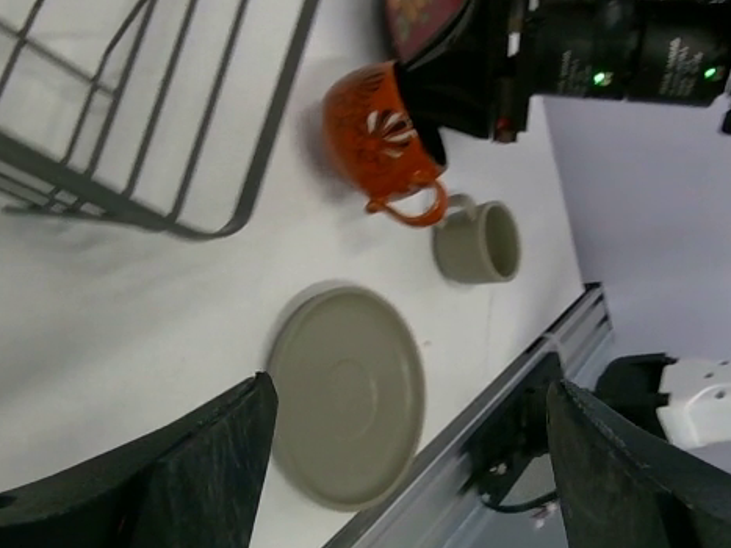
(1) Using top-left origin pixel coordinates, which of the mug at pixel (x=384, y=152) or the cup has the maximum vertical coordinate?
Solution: The cup.
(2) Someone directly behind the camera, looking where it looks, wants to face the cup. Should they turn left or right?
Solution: Right.
